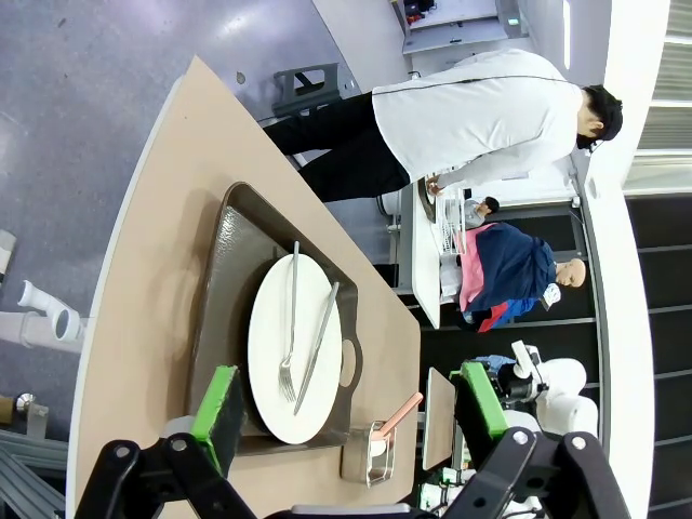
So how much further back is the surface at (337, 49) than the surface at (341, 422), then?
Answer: about 270 centimetres
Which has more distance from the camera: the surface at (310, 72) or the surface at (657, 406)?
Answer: the surface at (657, 406)
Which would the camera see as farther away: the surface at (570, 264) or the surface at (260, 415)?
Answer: the surface at (570, 264)
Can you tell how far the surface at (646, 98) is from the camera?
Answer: about 295 centimetres
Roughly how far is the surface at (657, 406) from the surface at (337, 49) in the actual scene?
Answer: about 506 centimetres
